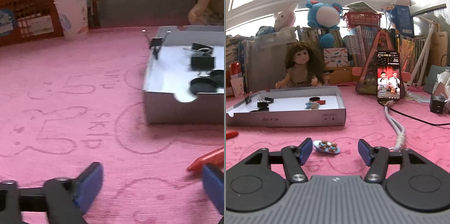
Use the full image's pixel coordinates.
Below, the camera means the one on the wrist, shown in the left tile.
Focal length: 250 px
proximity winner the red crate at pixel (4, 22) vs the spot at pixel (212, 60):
the spot at pixel (212, 60)
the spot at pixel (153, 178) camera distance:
18.0 centimeters
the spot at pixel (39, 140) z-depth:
24.2 centimeters
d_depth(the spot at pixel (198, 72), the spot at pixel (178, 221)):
15.9 centimeters
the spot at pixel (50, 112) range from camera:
28.4 centimeters
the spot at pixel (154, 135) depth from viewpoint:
22.0 centimeters
